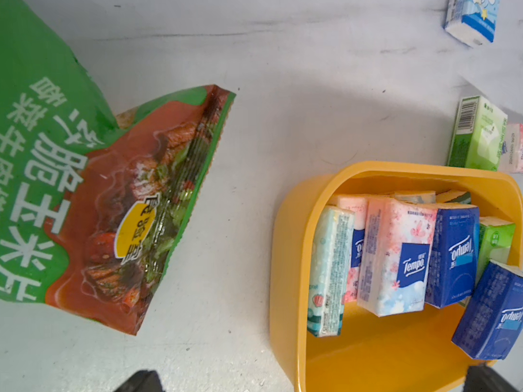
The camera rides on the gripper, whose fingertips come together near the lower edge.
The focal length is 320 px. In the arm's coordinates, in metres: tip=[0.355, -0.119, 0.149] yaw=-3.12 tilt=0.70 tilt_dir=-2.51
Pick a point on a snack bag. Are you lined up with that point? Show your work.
Snack bag: at (2, 160)
Going straight down, the gripper lands at: (186, 269)
Error right in the image ≈ -0.073 m
Error up in the image ≈ 0.062 m
Image right, in the arm's axes = (cos(yaw), sin(yaw)) = (cos(-3.12), sin(-3.12)) = (-1.000, -0.022)
Image up, in the arm's axes = (-sin(yaw), cos(yaw)) = (0.022, -1.000)
Move = error right × image right + error up × image up = -0.073 × (-1.000, -0.022) + 0.062 × (0.022, -1.000) = (0.074, -0.060) m
Target = tip + move = (0.355, -0.119) + (0.074, -0.060) = (0.429, -0.179) m
Distance to move = √(0.074² + (-0.060)²) = 0.095 m
Lined up (within 0.02 m)? 0.095 ≥ 0.02, so no
